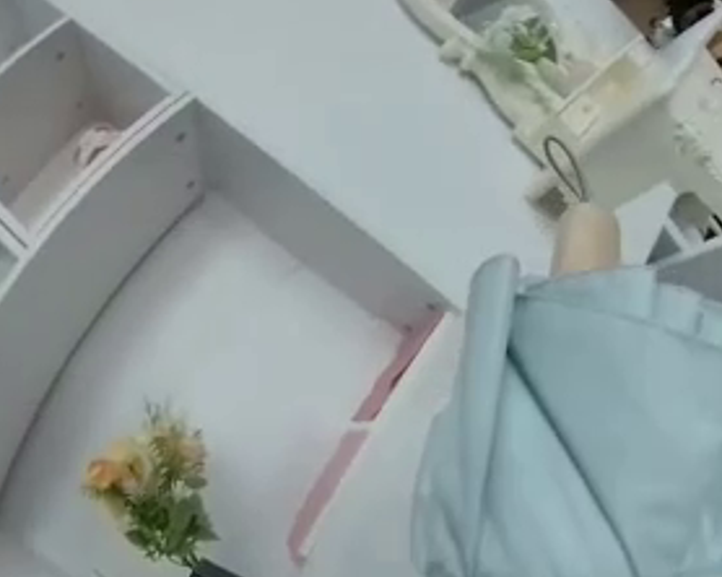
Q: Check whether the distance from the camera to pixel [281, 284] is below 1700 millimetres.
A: yes
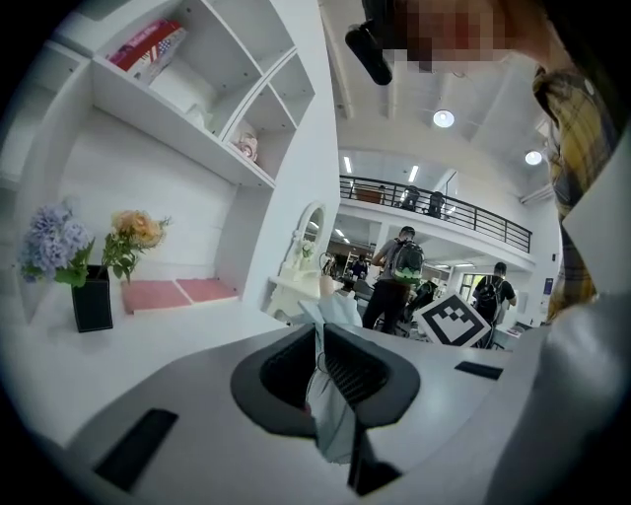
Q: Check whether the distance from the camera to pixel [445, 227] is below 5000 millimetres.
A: yes
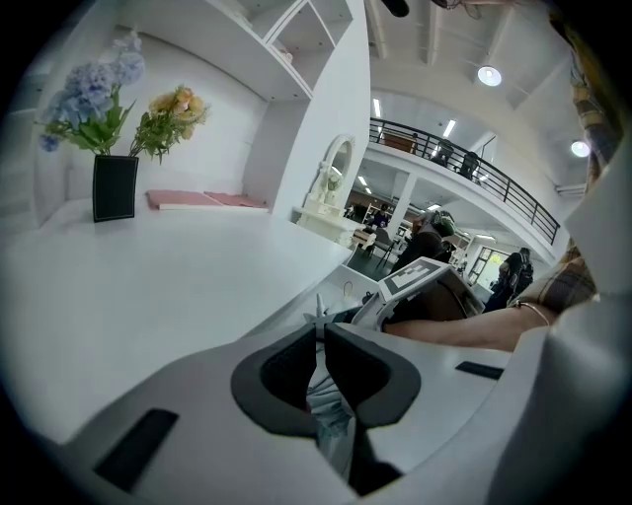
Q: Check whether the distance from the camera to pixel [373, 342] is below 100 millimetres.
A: yes
